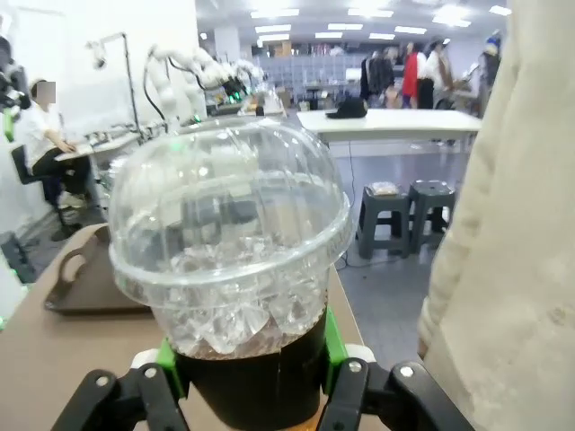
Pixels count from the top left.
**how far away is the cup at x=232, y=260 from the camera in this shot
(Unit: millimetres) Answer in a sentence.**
The cup at x=232, y=260 appears at a camera distance of 87 mm.

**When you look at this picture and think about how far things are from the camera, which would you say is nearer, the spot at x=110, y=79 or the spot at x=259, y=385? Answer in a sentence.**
Of the spot at x=110, y=79 and the spot at x=259, y=385, the lower depth value goes to the spot at x=259, y=385.

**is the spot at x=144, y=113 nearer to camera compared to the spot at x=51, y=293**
no

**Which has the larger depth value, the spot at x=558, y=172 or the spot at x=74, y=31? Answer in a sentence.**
As for the spot at x=558, y=172 and the spot at x=74, y=31, the farther away is the spot at x=74, y=31.

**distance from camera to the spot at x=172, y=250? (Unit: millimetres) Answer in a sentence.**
The spot at x=172, y=250 appears at a camera distance of 86 mm.

